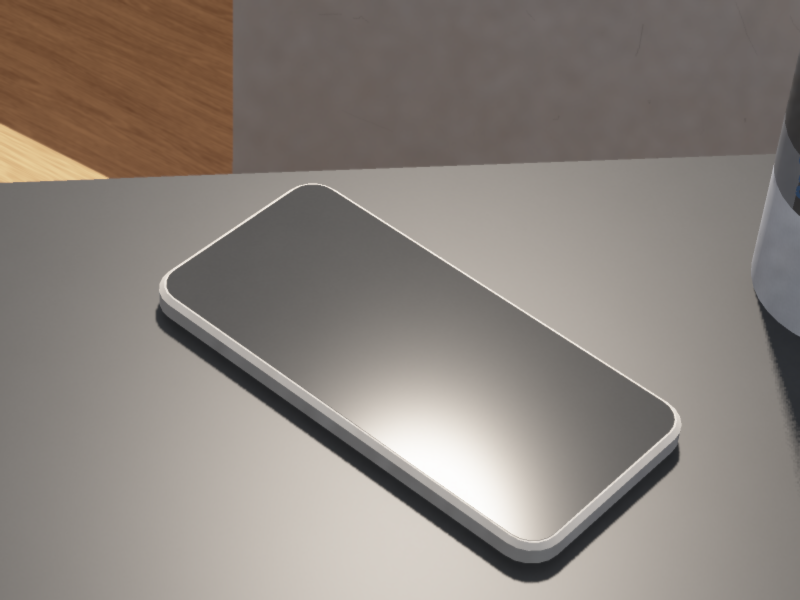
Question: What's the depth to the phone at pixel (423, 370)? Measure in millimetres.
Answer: 602

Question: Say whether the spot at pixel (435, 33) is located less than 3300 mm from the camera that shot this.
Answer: yes

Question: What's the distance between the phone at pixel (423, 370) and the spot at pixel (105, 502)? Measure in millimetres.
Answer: 94

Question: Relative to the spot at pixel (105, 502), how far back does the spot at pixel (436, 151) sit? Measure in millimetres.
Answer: 954

